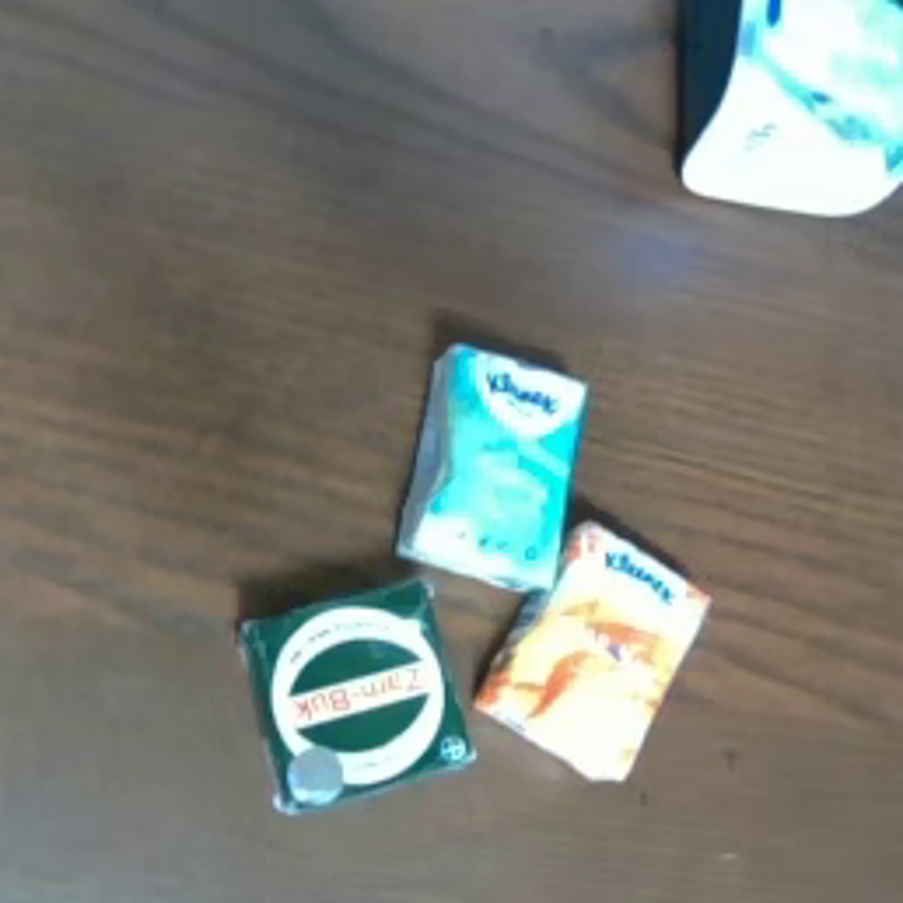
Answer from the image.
Hey, how wide's the tissue packet at column 491, row 488?
(A) 16 millimeters (B) 29 millimeters (C) 52 millimeters (D) 9 millimeters
(C) 52 millimeters
What is the longest measurement of the tissue packet at column 491, row 488?
(A) 117 millimeters (B) 76 millimeters
(B) 76 millimeters
Estimate the camera's range to the tissue packet at column 491, row 488.
(A) 551 millimeters (B) 375 millimeters
(B) 375 millimeters
